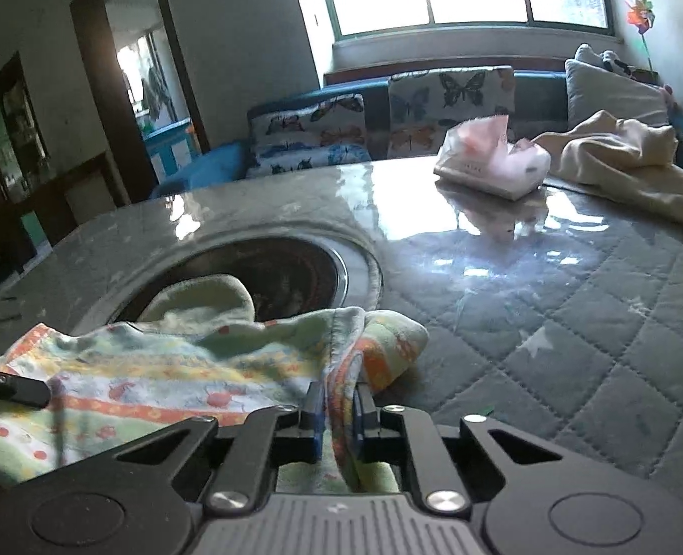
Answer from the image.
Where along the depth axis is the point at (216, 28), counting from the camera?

172.1 cm

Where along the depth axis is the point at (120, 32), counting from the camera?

277.3 cm

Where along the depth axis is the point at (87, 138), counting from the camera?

224.3 cm

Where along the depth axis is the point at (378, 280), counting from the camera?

28.1 cm

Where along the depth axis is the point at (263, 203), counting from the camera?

49.6 cm

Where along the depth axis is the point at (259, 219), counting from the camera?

44.6 cm

